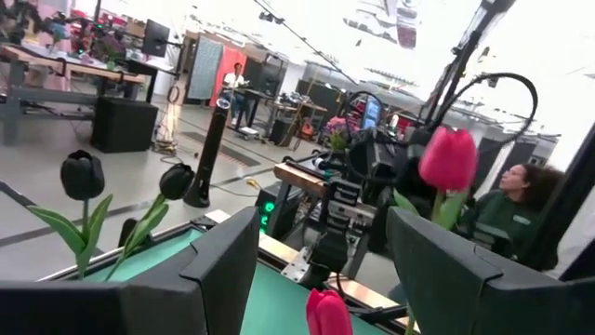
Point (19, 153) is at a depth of 2.670 m.
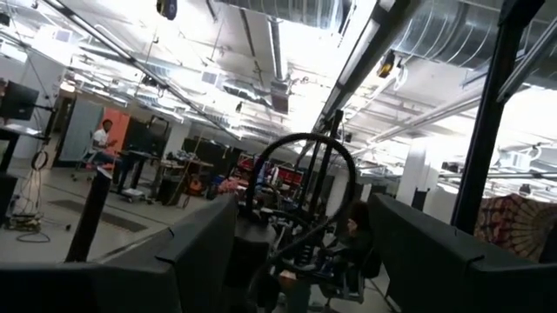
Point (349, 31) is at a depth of 2.391 m.
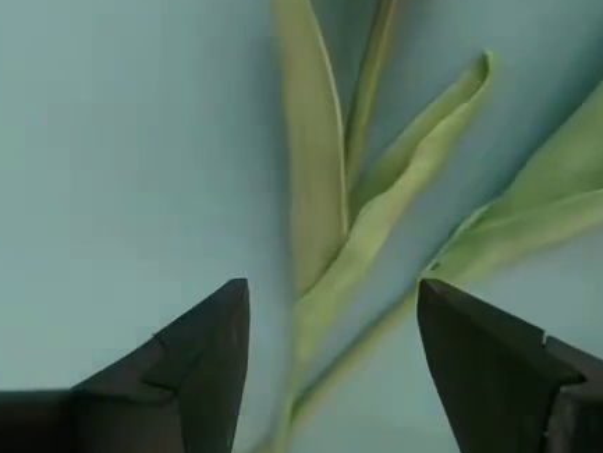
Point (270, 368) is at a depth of 0.175 m.
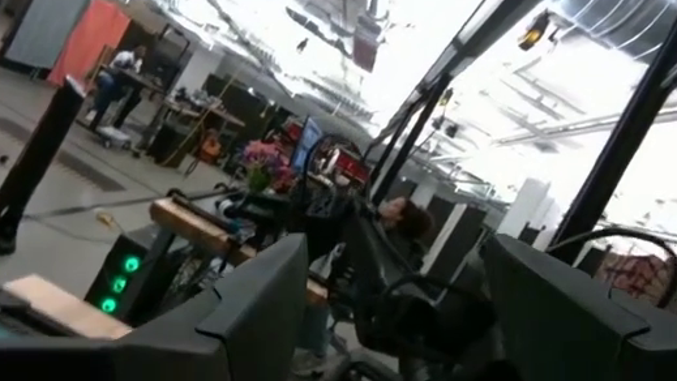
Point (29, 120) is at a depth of 4.698 m.
